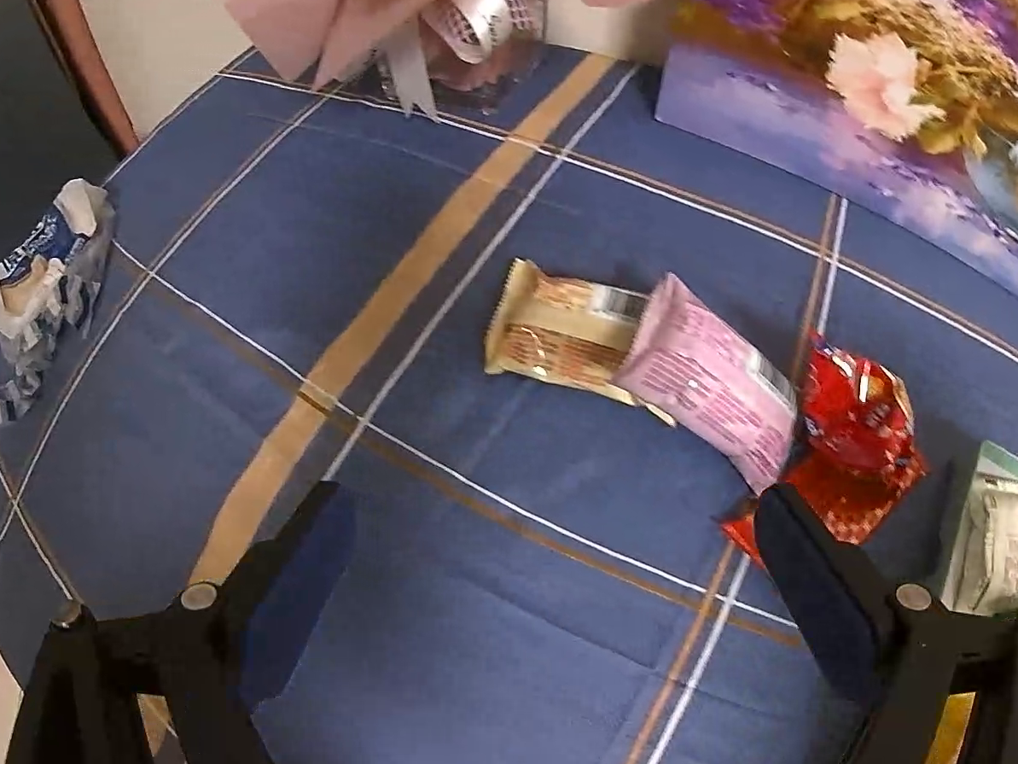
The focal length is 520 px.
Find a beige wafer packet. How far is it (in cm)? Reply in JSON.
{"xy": [555, 338], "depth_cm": 24.7}
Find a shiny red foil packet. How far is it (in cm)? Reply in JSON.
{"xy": [853, 432], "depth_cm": 20.4}
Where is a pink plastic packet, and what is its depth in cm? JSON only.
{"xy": [712, 393], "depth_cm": 21.3}
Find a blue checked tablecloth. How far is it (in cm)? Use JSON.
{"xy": [401, 355], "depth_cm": 27.6}
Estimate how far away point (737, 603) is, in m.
0.21
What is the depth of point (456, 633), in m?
0.21
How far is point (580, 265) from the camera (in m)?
0.30
